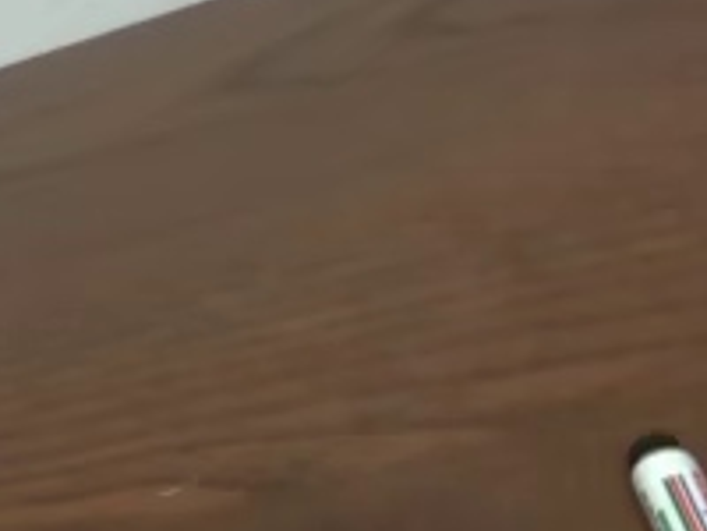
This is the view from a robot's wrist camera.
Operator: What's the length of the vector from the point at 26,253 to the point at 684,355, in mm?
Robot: 260 mm
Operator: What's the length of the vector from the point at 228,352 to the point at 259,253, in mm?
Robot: 50 mm
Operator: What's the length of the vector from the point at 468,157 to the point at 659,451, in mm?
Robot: 168 mm
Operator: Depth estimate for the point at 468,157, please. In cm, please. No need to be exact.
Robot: 43 cm
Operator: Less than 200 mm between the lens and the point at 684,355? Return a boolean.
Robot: false
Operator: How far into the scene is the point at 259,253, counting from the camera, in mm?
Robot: 418 mm
